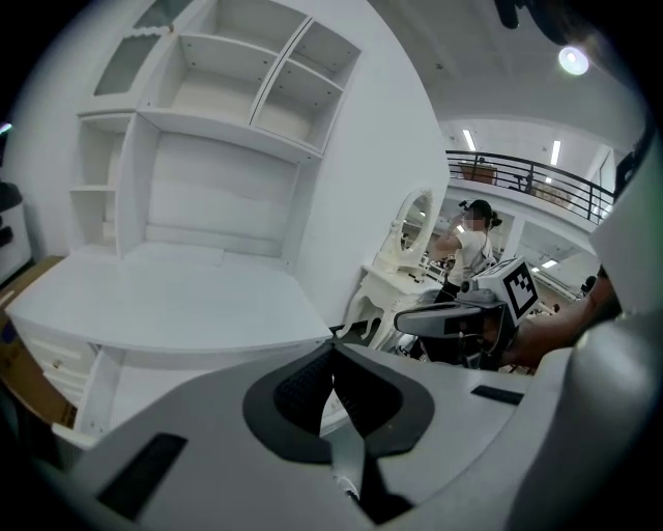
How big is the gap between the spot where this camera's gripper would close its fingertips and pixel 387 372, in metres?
0.05

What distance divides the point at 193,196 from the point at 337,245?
0.87 metres

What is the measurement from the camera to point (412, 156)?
3.558 feet

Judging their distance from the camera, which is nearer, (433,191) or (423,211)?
(433,191)

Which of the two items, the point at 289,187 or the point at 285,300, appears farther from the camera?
the point at 289,187

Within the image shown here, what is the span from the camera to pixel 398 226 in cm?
126.8

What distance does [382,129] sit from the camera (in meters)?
0.85

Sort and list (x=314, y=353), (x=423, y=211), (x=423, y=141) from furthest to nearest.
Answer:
1. (x=423, y=211)
2. (x=423, y=141)
3. (x=314, y=353)

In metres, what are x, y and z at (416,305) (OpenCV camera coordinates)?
(0.709, 0.319, 1.154)

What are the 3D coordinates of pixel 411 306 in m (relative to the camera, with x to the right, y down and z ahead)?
(0.633, 0.311, 1.105)

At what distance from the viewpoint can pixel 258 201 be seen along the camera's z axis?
70.2 centimetres

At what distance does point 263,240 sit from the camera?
2.584 ft

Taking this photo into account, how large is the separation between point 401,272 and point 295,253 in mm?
1105

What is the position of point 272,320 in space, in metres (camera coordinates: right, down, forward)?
(-0.150, 0.146, 0.391)

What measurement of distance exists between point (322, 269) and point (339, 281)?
210mm

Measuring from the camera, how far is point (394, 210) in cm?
122.0

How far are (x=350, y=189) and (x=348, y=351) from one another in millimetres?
1011

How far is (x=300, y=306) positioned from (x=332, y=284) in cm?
70.9

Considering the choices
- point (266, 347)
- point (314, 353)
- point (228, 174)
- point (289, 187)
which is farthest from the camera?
point (289, 187)

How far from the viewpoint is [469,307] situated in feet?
0.50

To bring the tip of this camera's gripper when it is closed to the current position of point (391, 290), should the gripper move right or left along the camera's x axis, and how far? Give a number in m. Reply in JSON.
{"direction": "right", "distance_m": 0.430}

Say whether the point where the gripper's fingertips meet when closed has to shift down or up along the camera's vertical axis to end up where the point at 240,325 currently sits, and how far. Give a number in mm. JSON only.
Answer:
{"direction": "down", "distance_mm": 89}

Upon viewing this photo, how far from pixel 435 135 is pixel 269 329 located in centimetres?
206.4

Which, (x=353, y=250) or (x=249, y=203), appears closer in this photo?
(x=249, y=203)

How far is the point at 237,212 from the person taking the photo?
2.201ft

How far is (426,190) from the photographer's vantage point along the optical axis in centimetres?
126.3

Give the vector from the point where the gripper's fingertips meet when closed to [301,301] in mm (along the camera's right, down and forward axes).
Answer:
(-102, 67, 415)
